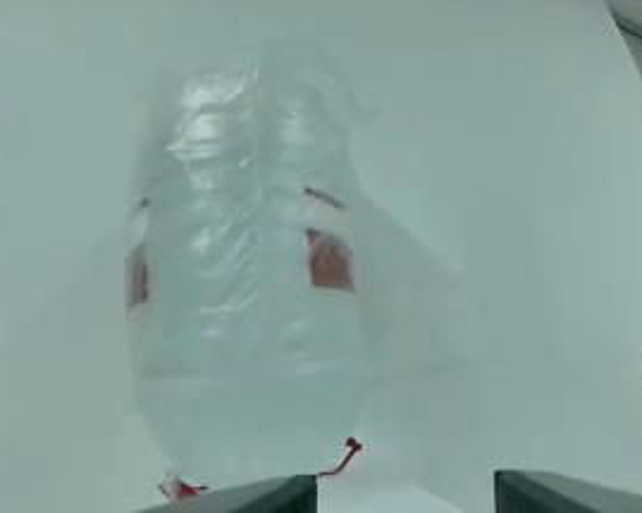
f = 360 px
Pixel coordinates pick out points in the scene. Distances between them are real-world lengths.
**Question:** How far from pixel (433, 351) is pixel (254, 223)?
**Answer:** Straight-line distance, pixel (254, 223) to pixel (433, 351): 46.4cm.

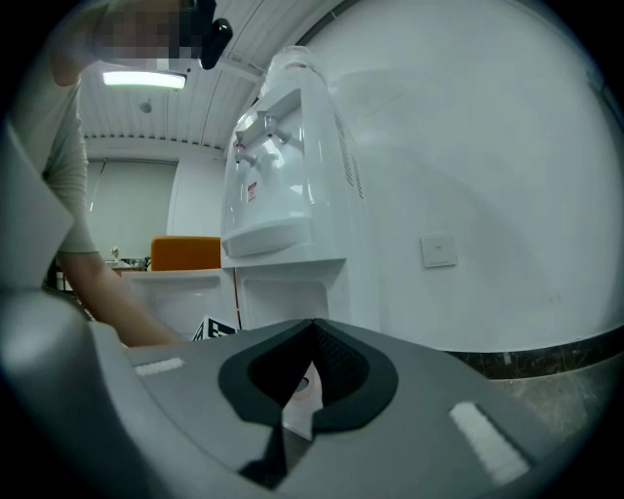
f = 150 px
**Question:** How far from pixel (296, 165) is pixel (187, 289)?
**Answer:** Straight-line distance, pixel (187, 289) to pixel (296, 165): 40.0cm.

